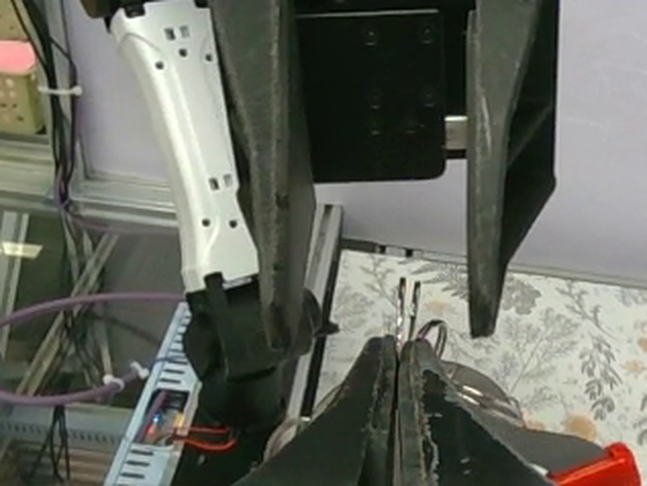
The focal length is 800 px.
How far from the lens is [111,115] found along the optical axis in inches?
34.06

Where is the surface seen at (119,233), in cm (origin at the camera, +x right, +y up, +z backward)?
(-20.7, 0.9, -84.4)

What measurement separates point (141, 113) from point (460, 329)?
0.400 meters

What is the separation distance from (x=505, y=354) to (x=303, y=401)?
0.195 meters

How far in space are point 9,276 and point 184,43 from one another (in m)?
0.347

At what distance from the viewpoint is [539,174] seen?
21.5cm

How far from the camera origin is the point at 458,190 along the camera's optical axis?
860 millimetres

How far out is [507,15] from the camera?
177 millimetres

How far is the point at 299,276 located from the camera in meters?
0.186

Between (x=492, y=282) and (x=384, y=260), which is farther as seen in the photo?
(x=384, y=260)

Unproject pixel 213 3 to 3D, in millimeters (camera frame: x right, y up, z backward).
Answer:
(-25, 55, -187)

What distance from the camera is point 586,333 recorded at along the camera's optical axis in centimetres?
75.4

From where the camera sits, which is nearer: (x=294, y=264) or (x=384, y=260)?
(x=294, y=264)

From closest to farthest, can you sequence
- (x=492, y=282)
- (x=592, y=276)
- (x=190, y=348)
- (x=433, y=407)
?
1. (x=433, y=407)
2. (x=492, y=282)
3. (x=190, y=348)
4. (x=592, y=276)

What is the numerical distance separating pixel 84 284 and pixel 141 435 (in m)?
0.198

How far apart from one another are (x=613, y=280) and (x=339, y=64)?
2.312 ft

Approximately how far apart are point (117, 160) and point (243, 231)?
1.284ft

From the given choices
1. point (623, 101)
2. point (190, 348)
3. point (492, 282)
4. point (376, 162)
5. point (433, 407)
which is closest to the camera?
point (433, 407)

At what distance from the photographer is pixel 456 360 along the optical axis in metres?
0.719

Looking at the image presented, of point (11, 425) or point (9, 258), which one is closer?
point (11, 425)

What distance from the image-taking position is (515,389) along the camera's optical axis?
0.693 m

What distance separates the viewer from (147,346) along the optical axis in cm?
72.4

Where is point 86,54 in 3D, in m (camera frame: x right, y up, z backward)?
(-0.233, 0.188, -0.822)
